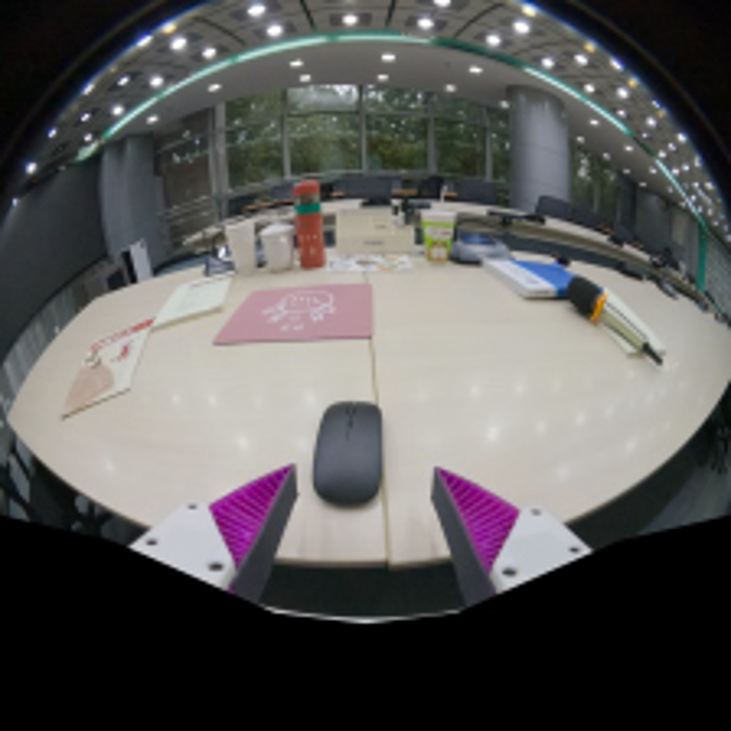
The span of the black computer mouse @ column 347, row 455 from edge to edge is 5.3 cm.
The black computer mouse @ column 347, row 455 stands 2.8 cm high.
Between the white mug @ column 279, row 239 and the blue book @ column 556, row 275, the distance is 70.1 cm.
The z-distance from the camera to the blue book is 58.4 cm.
